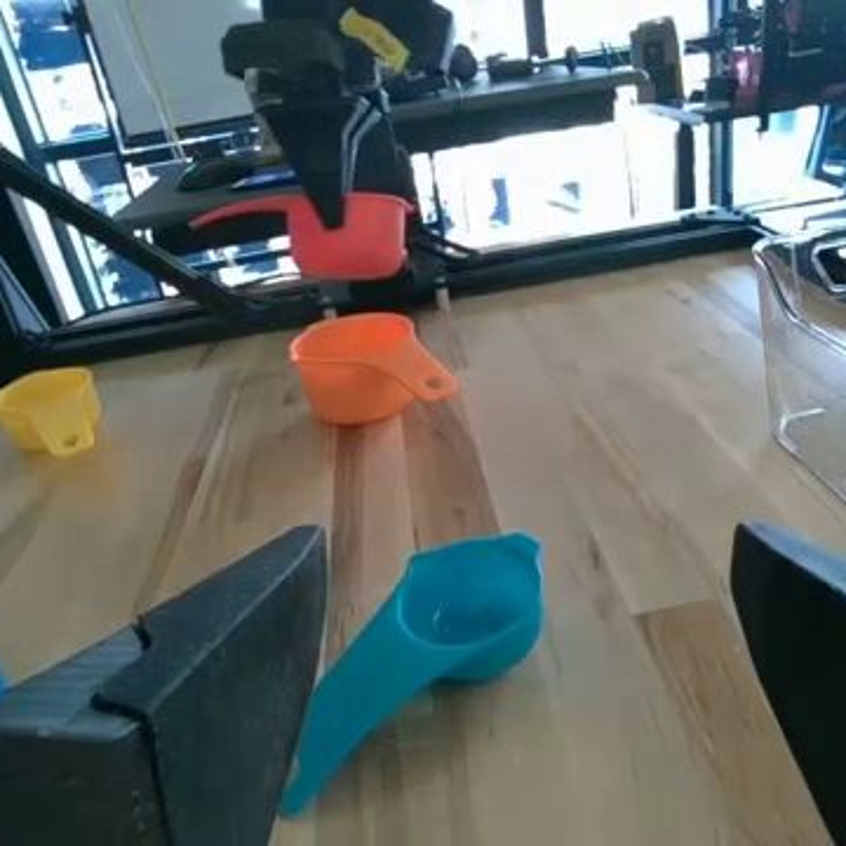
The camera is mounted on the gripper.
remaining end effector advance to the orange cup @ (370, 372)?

Approx. 0.379 m.

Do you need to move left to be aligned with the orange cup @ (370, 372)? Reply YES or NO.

YES.

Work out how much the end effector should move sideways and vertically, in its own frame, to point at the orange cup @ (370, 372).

0.073 m to the left, then 0.086 m down.

